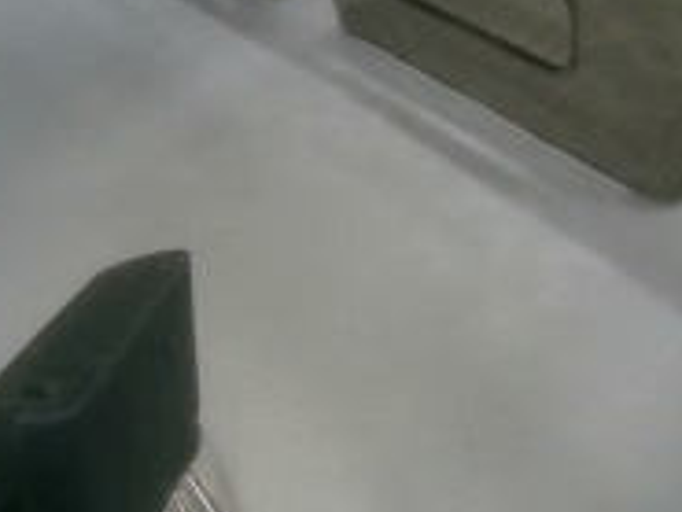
Guess how far the spot at pixel <296, 138> is from the lens. Report lengths in centimeters. Just the number. -> 27.1
Would you say the spot at pixel <285, 226> sits under 51 cm away from the camera? -> yes
Say how far the spot at pixel <650, 244> is from the spot at pixel <422, 23>. Report lengths in centimeters. Just the number. -> 10.1
The spot at pixel <1, 233> and the spot at pixel <580, 211>: which one is nearer to the camera? -> spot at pixel <580, 211>
How far from the camera would you say the spot at pixel <584, 499> is in centimeters? Just the number. -> 17.7
Along the viewing direction, how far away is the spot at pixel <422, 23> in centimeters? Just the number. -> 25.6
What is the Euclidean distance between the spot at pixel <296, 138> and the spot at pixel <580, 211> in centimeters? Just the number. -> 9.8
